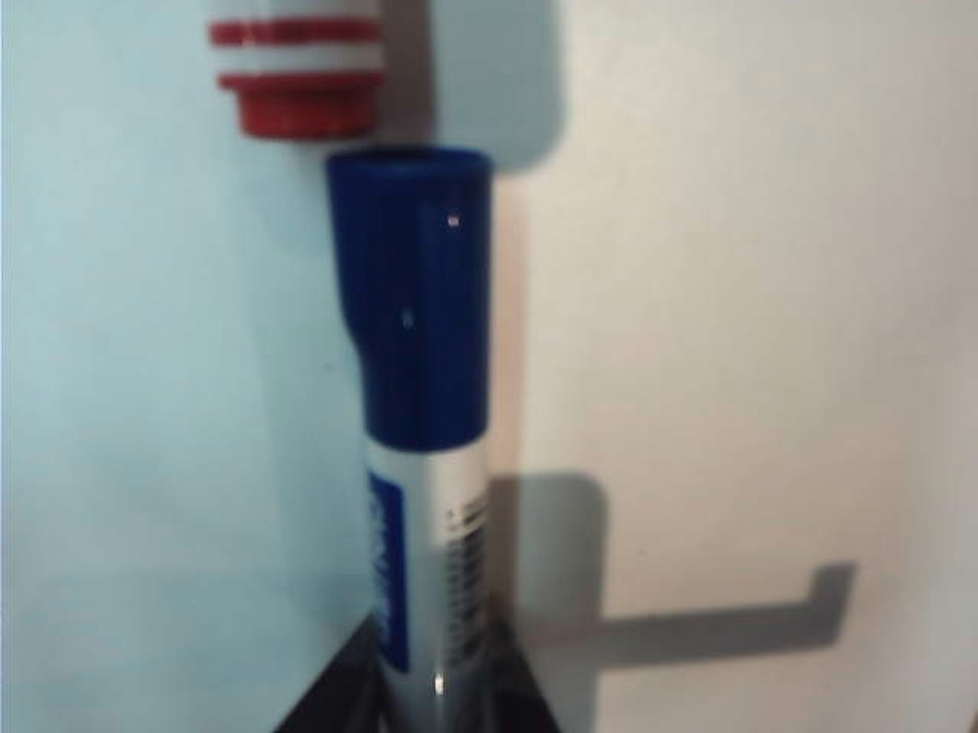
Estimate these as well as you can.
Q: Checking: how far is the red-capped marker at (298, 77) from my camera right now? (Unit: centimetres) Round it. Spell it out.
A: Six centimetres.
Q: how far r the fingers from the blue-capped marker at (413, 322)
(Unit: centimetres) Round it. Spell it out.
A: Five centimetres.
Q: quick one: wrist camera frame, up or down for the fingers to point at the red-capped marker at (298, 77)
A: Up.
